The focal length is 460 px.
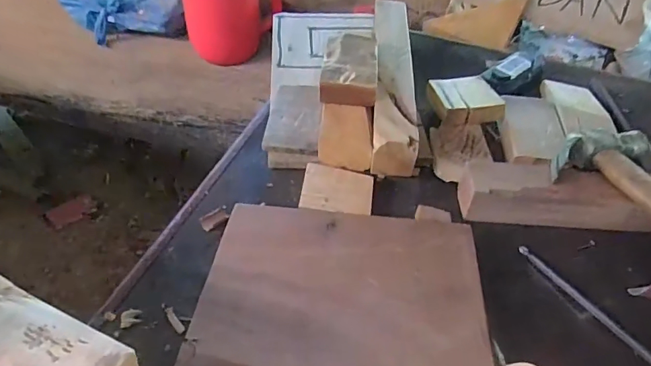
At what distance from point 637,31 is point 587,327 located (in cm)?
53.2

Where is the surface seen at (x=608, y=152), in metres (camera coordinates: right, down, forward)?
(0.269, -0.029, 0.439)

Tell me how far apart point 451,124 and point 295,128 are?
0.17 meters

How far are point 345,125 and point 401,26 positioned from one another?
0.20 meters

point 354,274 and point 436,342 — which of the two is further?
point 354,274

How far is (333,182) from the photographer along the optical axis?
46.0 centimetres

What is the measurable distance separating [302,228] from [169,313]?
0.422 feet

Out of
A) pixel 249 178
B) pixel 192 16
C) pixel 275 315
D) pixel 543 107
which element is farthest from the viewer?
pixel 192 16

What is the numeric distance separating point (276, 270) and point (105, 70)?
2.745 feet

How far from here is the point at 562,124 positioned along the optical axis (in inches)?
20.16

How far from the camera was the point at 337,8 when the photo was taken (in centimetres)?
93.2

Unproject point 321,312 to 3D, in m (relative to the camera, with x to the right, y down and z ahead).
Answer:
(-0.003, 0.100, 0.358)

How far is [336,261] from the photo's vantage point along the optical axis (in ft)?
1.27

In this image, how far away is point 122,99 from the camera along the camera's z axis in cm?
102.3

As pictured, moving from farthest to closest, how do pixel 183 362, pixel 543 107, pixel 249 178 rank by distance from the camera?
pixel 543 107, pixel 249 178, pixel 183 362

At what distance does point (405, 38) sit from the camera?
0.57 m

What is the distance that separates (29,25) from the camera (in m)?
1.06

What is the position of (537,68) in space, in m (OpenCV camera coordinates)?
(0.279, -0.150, 0.612)

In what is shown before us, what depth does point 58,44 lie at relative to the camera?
3.452ft

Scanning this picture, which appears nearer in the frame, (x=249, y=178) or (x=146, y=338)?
(x=146, y=338)

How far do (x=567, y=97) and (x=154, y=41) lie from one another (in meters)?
0.78

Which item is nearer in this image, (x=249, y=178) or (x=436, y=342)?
(x=436, y=342)

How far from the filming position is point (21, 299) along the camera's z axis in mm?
264
